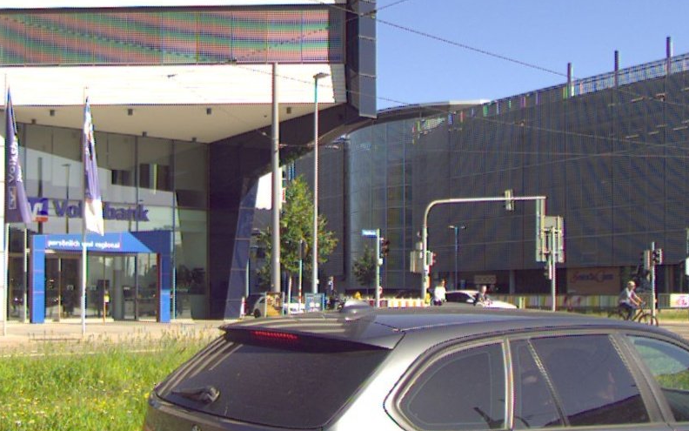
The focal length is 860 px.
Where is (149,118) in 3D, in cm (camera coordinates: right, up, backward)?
(-851, 406, -3674)

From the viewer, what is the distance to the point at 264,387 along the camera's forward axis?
10.1ft

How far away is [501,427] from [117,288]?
37510 millimetres

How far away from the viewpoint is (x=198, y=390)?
3094mm

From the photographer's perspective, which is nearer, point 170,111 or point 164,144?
point 170,111

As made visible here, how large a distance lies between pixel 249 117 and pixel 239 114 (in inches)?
29.3

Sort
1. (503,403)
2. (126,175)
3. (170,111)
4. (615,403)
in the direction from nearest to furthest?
(503,403), (615,403), (170,111), (126,175)

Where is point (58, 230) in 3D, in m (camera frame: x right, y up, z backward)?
(-11.67, -0.52, -33.78)

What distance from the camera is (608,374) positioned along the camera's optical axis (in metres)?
4.03

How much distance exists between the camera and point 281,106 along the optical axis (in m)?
35.1

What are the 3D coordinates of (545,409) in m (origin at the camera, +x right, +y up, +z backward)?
(0.93, -0.89, -4.23)

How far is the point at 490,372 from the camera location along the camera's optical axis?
11.6ft

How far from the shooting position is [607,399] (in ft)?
13.0

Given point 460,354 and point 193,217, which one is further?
point 193,217

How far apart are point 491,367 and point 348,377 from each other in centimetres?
80

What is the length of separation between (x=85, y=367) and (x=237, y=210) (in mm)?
28438

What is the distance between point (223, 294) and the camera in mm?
39979

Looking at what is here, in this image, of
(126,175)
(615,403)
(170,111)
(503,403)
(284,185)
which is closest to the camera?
(503,403)

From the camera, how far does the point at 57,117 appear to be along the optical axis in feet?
117

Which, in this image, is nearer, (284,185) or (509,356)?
(509,356)

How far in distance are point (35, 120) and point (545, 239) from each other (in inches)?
1022

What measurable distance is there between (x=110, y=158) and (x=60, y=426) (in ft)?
109

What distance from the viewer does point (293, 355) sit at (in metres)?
3.12
